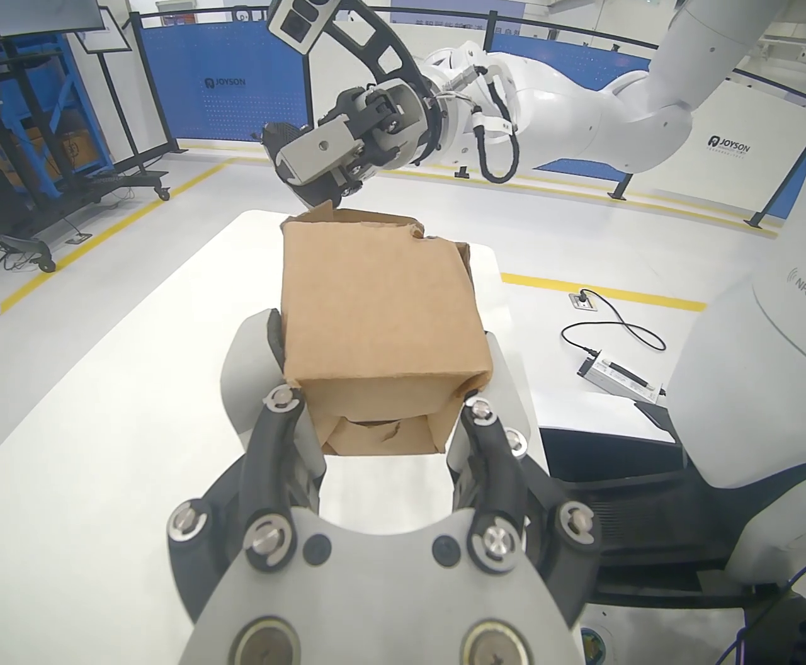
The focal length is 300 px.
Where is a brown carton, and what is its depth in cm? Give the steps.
Position in the image: (387, 347)
Edge pixels: (284, 331), (481, 325)
Size in the image = sqrt((481 - 284)**2 + (331 - 325)**2) = 197 px
Real size ~ 7.2 cm
Distance from the camera = focal length * real size / size in the image = 300 * 7.2 / 197 = 11.0 cm
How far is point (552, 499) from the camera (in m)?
0.077
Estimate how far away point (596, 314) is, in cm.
150.1
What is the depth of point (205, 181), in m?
2.440
